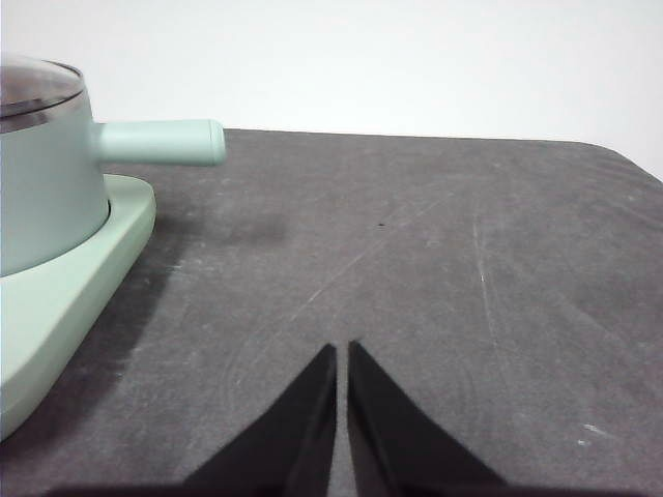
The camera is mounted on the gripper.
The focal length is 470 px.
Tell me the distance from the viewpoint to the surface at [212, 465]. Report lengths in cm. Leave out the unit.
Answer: 7.1
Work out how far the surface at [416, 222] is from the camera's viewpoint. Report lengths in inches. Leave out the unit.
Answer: 18.4
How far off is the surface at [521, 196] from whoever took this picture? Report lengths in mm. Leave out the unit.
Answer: 536
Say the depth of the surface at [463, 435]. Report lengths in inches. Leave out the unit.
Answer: 10.1
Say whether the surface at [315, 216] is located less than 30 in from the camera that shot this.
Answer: Yes
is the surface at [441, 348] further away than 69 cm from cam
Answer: No
